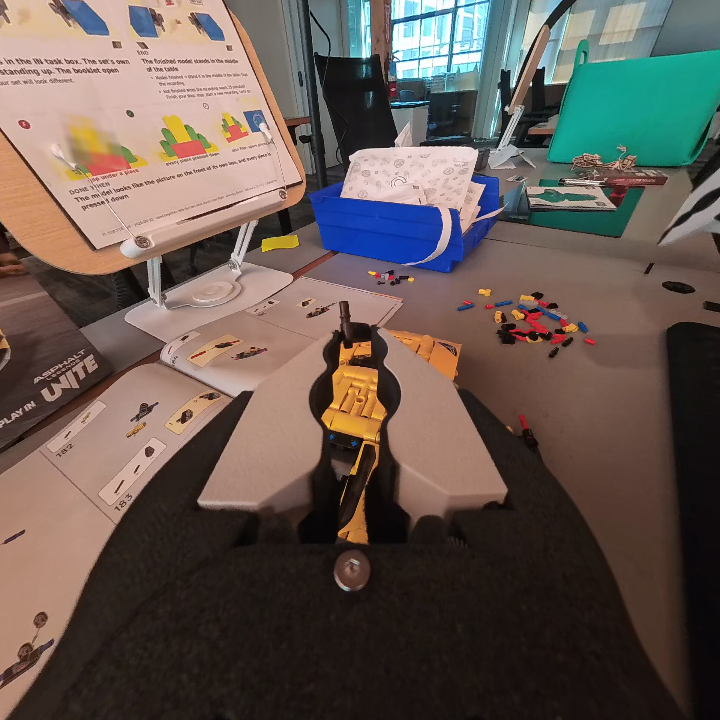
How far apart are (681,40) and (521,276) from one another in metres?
6.576

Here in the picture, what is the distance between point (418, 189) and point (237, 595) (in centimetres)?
60.5

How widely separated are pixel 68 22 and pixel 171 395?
0.344 meters

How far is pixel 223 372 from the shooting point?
1.029 ft

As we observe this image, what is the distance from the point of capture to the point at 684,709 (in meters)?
0.144

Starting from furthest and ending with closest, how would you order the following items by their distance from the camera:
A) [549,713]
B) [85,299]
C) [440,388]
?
[85,299]
[440,388]
[549,713]

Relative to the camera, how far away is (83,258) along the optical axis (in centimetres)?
28.1

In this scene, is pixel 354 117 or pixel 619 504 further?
pixel 354 117

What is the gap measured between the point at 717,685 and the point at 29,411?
1.711ft

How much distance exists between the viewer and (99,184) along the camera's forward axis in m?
0.285

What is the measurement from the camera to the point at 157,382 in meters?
0.312

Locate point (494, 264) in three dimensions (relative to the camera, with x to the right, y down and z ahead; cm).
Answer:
(22.6, -16.0, 50.9)

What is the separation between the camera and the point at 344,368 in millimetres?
241

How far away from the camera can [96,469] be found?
0.254 meters

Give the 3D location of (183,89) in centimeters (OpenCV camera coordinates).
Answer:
(-19.6, -29.9, 33.4)

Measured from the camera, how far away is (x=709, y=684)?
5.63 inches

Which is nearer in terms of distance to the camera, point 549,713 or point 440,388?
point 549,713

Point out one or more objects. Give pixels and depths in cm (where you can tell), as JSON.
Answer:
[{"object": "green board", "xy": [639, 105], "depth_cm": 89.6}, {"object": "big windows", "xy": [428, 35]}, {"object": "grey desk", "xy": [584, 409], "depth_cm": 27.7}]
